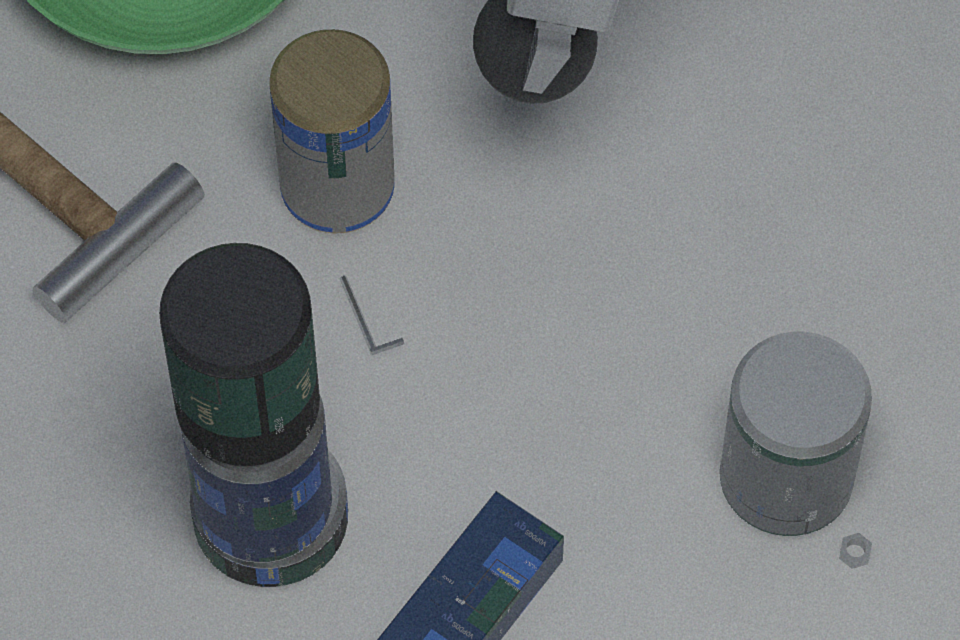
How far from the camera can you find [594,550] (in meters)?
1.950

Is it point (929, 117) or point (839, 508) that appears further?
point (929, 117)

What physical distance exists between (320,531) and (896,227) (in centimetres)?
38.7

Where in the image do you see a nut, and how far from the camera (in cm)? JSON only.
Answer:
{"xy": [859, 542], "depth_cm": 194.7}

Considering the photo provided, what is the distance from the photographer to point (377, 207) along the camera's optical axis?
2.029 metres

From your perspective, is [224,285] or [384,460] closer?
[224,285]

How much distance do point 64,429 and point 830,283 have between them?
440 mm

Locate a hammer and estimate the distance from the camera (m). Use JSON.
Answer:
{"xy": [93, 219], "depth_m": 2.016}

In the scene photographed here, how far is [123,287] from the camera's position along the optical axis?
2024mm

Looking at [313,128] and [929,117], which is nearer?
[313,128]

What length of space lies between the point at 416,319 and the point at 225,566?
0.622 feet

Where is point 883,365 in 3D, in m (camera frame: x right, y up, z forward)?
(0.226, -0.026, 2.001)

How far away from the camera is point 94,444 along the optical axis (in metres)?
1.979

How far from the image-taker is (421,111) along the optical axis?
207.7 centimetres

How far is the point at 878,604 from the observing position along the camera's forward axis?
76.19 inches

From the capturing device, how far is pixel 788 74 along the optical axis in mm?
2088

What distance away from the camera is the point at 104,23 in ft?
6.858

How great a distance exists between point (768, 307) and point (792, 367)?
0.144 metres

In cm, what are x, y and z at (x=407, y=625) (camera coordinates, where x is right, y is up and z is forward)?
(-3.8, -16.2, 189.1)
